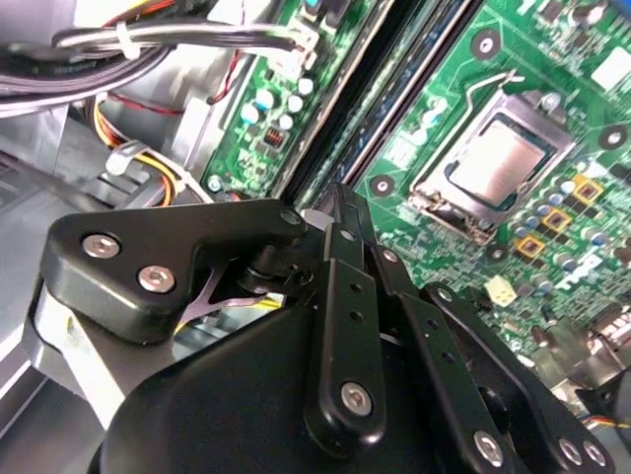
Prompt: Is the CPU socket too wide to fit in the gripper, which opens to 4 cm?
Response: yes

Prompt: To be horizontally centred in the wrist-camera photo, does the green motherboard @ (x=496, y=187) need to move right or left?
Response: left

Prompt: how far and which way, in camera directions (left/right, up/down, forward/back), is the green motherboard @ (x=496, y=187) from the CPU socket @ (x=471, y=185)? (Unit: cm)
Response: right: 1.2; down: 0.1; back: 0.0

